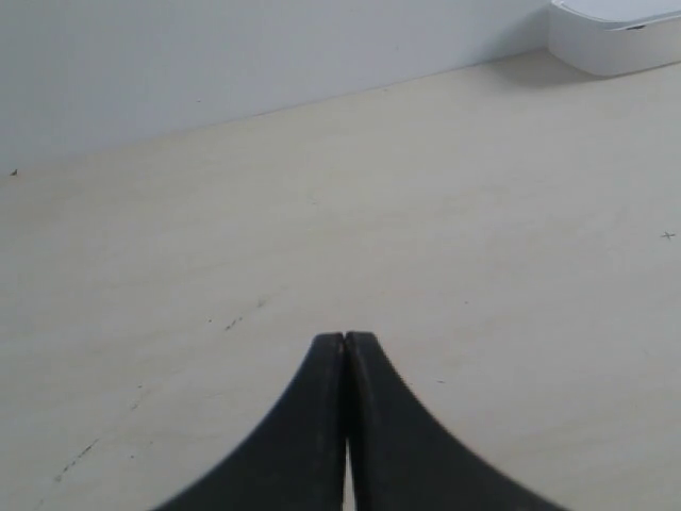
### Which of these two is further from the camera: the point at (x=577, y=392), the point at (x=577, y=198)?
The point at (x=577, y=198).

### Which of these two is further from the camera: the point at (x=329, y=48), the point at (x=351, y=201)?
The point at (x=329, y=48).

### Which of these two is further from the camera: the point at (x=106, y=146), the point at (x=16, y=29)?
The point at (x=106, y=146).

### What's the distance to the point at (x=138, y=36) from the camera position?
~57.4 cm.

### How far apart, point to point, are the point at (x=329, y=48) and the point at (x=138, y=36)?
~21.3 cm.

